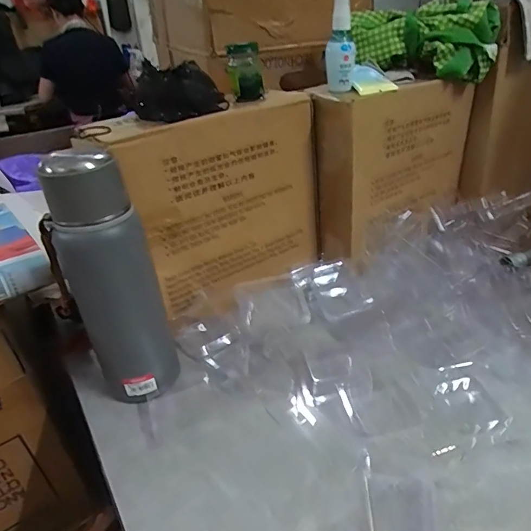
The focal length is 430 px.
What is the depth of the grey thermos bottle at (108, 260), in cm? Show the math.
Endpoints: (70, 149), (147, 401)
Real size ≈ 26.6 cm
Size in the image = √((147 - 70)² + (401 - 149)²) = 264 px
Depth = focal length · real size / size in the image = 430 · 26.6 / 264 = 43.3 cm
